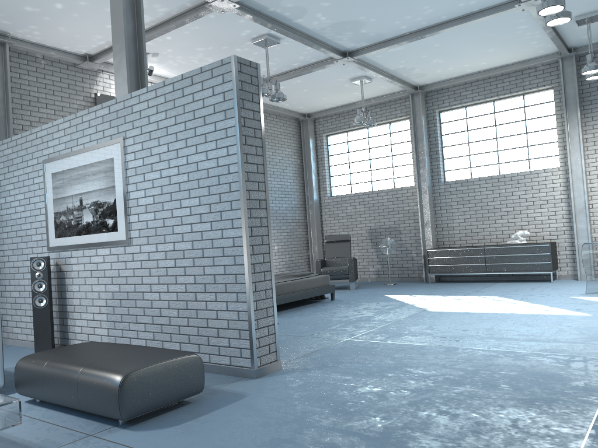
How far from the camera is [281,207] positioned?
458 inches

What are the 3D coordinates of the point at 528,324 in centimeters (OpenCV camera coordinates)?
(236, 104, 532)

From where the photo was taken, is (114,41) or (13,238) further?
(13,238)

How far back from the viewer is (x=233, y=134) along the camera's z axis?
13.2 feet

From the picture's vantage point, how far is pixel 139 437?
2.86 meters

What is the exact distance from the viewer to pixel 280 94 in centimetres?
759

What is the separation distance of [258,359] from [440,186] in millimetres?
7570

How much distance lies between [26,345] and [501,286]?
23.6ft

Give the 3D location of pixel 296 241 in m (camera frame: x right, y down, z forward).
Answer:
(-0.05, 0.41, 11.98)

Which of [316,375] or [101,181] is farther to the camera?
[101,181]

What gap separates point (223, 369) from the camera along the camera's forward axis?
4122 mm

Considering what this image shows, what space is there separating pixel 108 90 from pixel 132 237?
439cm

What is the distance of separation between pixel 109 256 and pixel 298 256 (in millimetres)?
7183

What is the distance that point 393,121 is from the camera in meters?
11.4

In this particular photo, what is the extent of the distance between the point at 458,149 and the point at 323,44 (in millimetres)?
4121

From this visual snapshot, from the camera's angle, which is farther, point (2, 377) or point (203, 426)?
point (2, 377)

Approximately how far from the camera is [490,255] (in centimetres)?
953

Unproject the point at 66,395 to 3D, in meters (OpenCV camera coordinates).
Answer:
(-1.47, 1.09, 3.29)

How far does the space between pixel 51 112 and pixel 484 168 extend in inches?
307

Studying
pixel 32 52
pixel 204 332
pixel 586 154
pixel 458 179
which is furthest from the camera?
pixel 458 179

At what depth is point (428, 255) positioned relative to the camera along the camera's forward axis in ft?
33.5

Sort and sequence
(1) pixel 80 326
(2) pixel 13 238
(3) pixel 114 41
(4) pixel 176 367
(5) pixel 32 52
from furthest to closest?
(5) pixel 32 52, (2) pixel 13 238, (1) pixel 80 326, (3) pixel 114 41, (4) pixel 176 367

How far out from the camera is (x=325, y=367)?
13.6 ft
